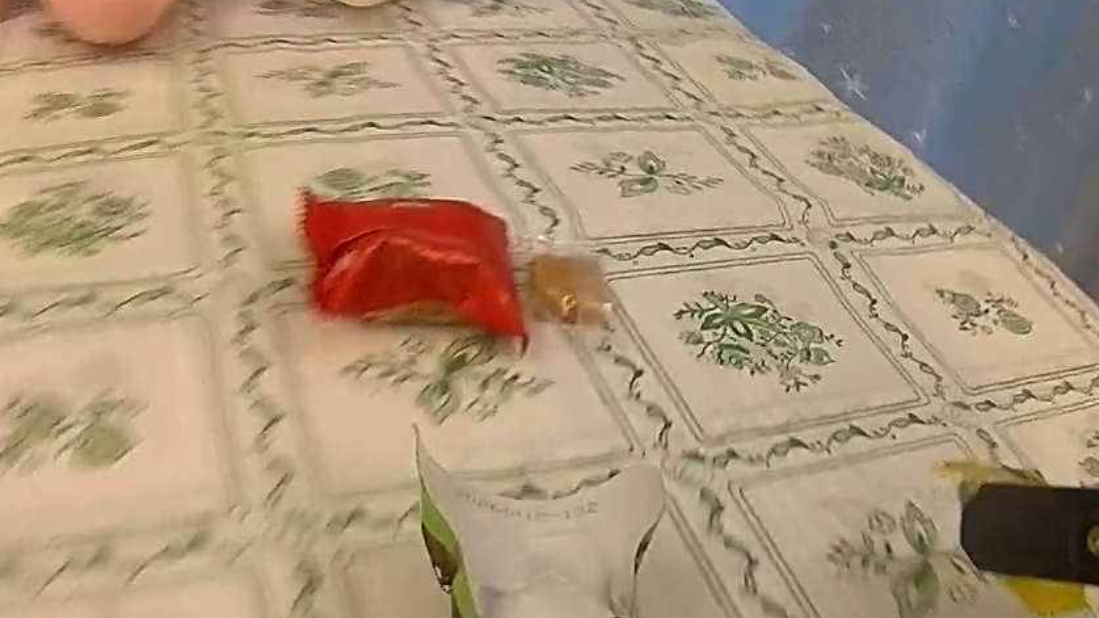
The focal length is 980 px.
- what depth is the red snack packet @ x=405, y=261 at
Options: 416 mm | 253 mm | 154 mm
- 253 mm
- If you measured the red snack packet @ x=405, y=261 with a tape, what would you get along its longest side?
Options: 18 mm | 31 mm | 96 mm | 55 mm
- 55 mm
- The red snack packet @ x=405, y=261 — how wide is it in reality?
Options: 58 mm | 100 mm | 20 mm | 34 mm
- 34 mm
